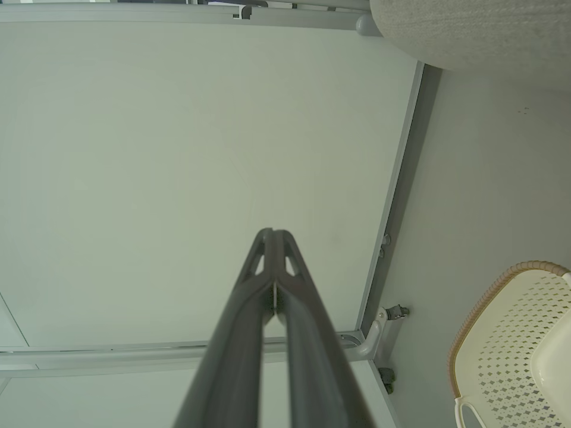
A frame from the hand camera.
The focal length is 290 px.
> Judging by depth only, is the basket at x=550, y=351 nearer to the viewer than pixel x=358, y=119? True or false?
True
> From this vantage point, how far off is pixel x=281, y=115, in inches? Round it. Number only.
27
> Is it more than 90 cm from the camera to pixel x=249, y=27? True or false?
False
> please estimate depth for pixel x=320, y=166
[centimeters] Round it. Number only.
77
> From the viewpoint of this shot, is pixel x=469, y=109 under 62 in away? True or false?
True
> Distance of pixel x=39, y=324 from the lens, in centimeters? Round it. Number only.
88
